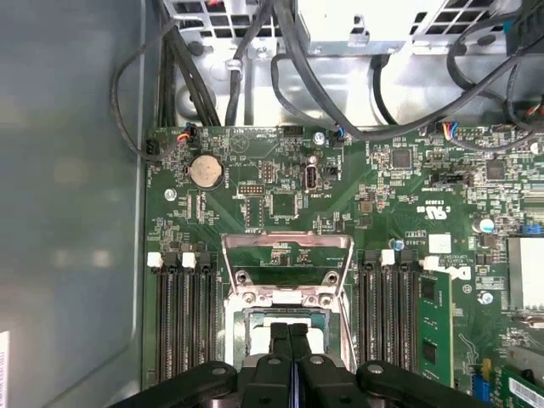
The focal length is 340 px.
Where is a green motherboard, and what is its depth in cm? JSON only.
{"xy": [429, 210], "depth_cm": 20.8}
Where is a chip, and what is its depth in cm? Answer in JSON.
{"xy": [401, 156], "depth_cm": 21.1}
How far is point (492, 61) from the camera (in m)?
0.23
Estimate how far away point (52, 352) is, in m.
0.13
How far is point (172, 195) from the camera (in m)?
0.21
